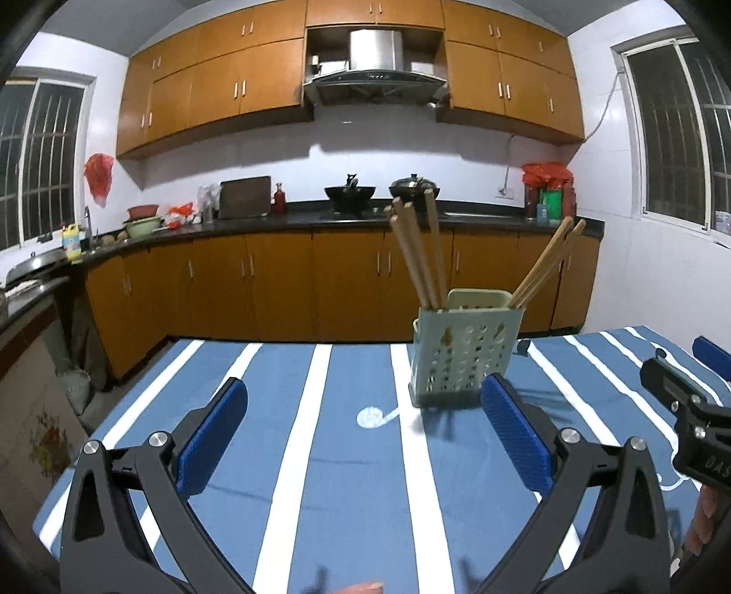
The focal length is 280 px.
Range to the surface at (x=387, y=112), in feet?
Answer:
approx. 5.6 feet
depth from camera for the surface at (x=365, y=326)
Report lengths in feet.
Answer:
approx. 5.4 feet
How far away does the surface at (x=483, y=511) sit from the point where this was shot, in feet?
Answer:
approx. 0.6 feet
Depth estimate for the surface at (x=175, y=171), please. Report lengths in feet.
Answer:
approx. 5.9 feet
Judging by depth only, is the surface at (x=206, y=294) nearer to the viewer than the surface at (x=197, y=463)?
Answer:
no
Calculate the distance from the surface at (x=387, y=112) to the surface at (x=206, y=294). Report lengths in feet.
Answer:
approx. 5.7 feet
What distance separates the surface at (x=282, y=190) from the camera, in feet?
Answer:
approx. 6.1 feet
Now find how far the surface at (x=365, y=326) is from the surface at (x=483, y=511). Report lengths in feet.
Answer:
approx. 4.7 feet
